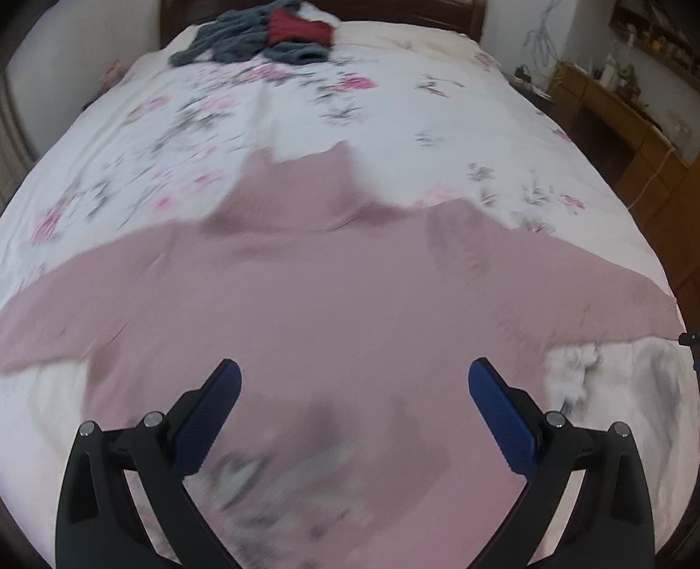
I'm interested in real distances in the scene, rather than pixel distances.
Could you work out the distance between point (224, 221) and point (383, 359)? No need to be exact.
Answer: Around 0.21 m, point to point.
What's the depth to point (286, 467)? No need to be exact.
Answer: I'd estimate 0.16 m.
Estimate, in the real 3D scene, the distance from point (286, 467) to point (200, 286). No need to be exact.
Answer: 0.18 m
